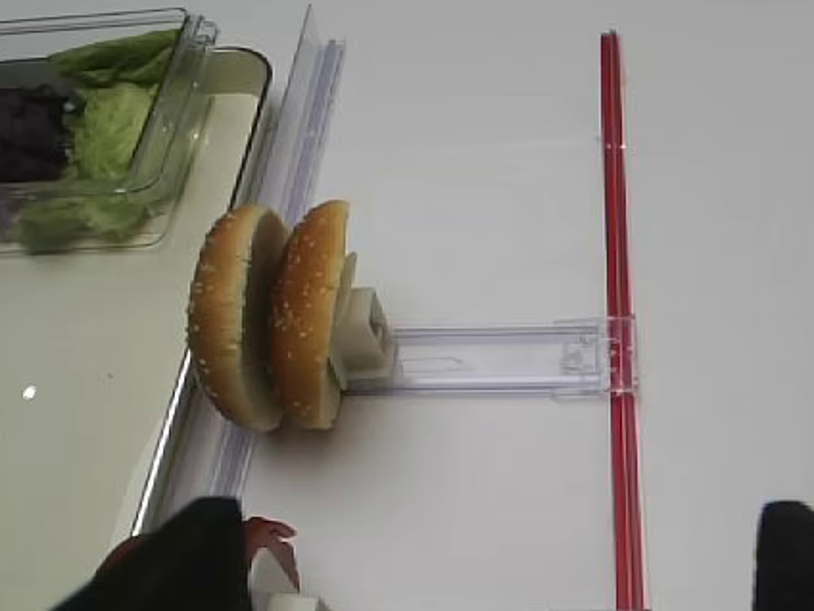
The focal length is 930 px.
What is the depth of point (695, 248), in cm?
42.8
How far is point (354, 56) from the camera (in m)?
0.538
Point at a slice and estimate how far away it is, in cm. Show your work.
Position in the image: (239, 260)
Edges: (233, 419), (240, 207)
Size in pixels = √((240 - 233)² + (419 - 207)²) = 212 px
Actual size ≈ 7.8 cm
Depth = focal length · actual size / size in pixels = 930 · 7.8 / 212 = 34.2 cm
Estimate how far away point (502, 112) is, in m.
0.498
